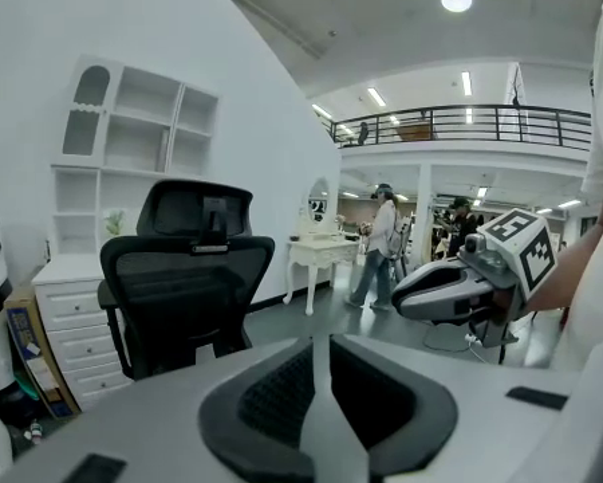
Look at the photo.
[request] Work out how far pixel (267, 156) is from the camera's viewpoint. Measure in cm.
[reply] approximately 177.3 cm
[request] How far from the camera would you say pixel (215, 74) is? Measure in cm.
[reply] approximately 120.4 cm
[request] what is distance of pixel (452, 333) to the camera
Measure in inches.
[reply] approximately 66.5 in
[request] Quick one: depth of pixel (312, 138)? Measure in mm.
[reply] approximately 2279 mm
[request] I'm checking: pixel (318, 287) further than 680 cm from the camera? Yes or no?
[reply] no
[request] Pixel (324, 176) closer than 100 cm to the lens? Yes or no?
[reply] no
